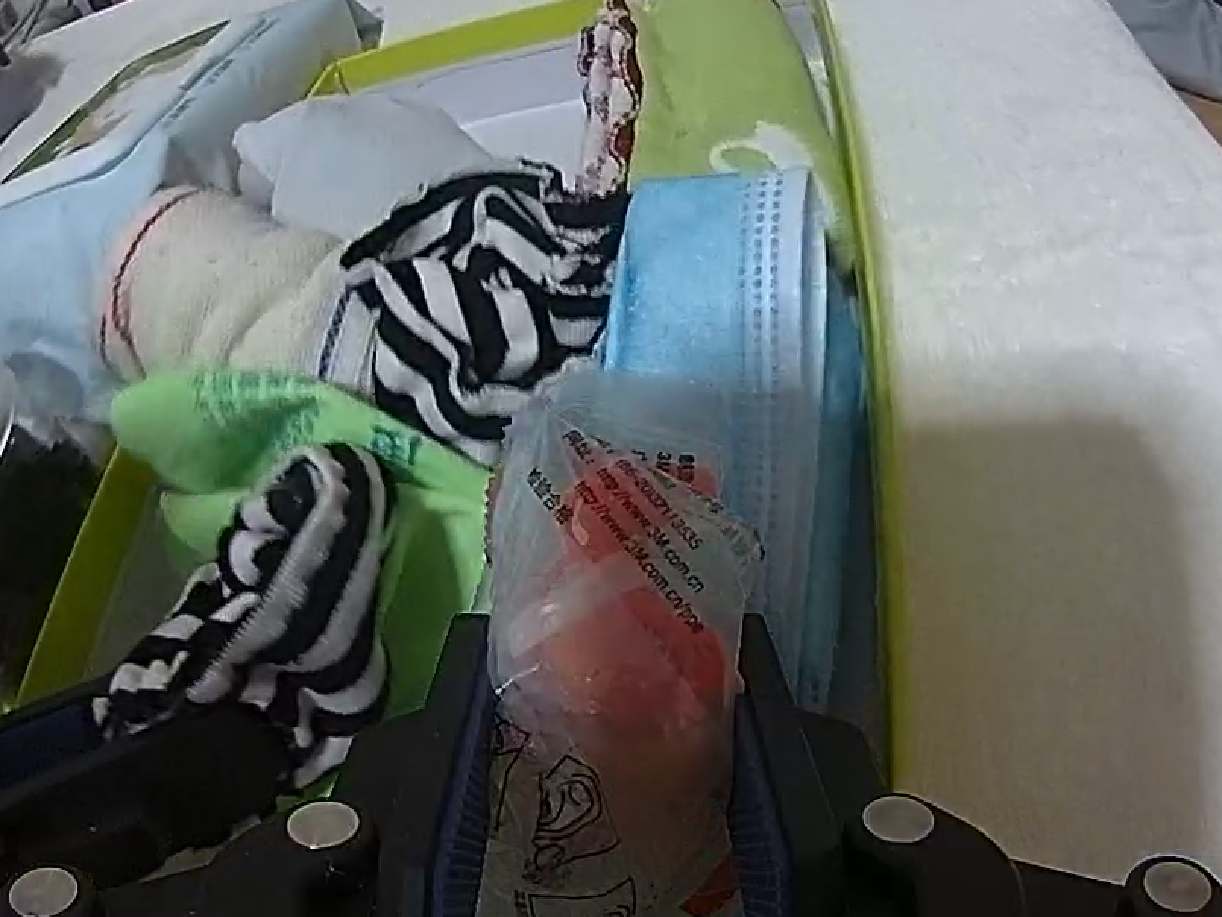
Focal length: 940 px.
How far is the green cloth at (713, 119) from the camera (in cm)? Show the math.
Real size ≈ 3.9 cm
Opposite edges: (638, 117), (826, 123)
Apparent size = √((826 - 638)² + (123 - 117)²) = 188 px
Distance from the camera = focal length × real size / apparent size = 940 × 3.9 / 188 = 19.5 cm
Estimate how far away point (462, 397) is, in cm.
14.3
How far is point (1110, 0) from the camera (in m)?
0.467
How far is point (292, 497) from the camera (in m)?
0.129
